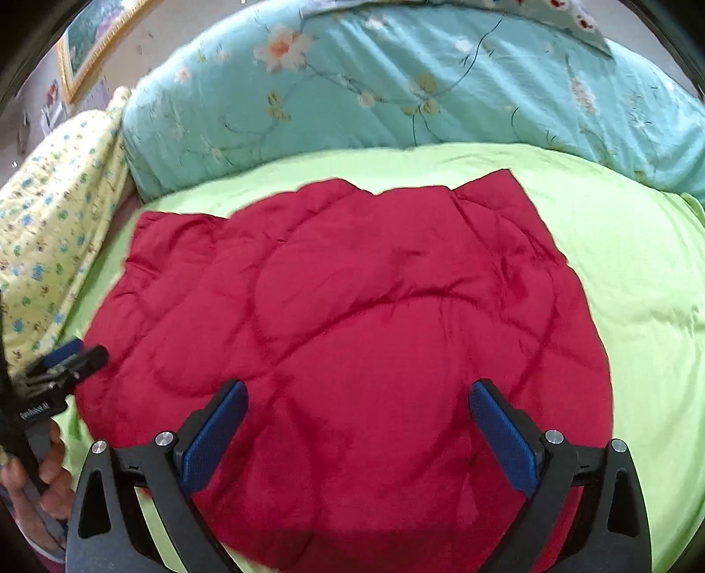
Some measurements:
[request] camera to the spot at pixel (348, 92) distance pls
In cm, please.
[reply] 35.8 cm
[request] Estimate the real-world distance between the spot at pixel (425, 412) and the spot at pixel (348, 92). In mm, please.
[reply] 475 mm
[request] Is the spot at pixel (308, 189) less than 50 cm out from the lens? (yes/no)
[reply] yes
